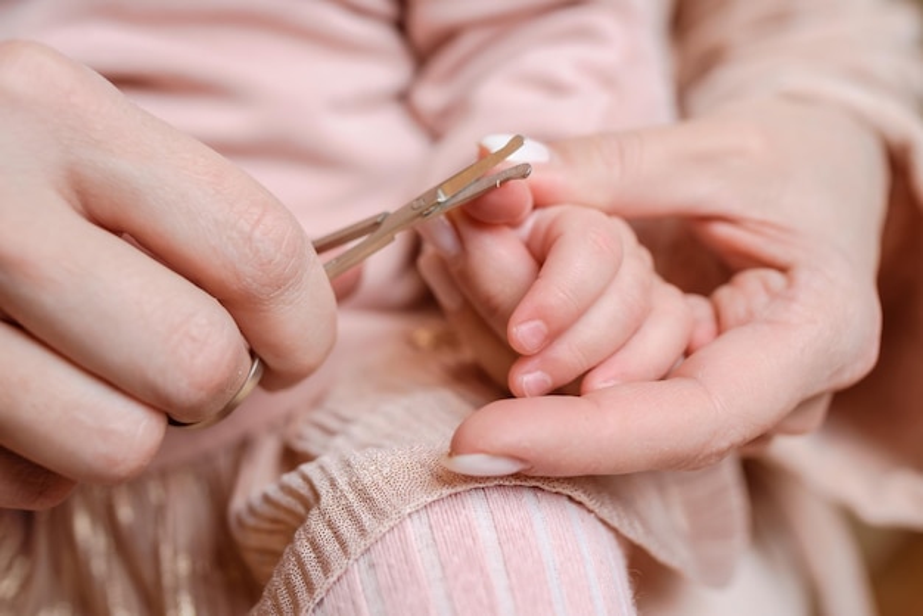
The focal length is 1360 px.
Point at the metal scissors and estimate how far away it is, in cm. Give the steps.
Location: (419, 210)
Opposite edges: (325, 263), (522, 142)
Span in the image = √((522 - 325)² + (263 - 142)²) = 231 px
True span ≈ 4.3 cm
Depth = focal length · true span / span in the image = 1360 · 4.3 / 231 = 25.3 cm
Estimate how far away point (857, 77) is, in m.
0.338
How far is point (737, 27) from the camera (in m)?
0.366
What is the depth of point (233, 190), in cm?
23.4
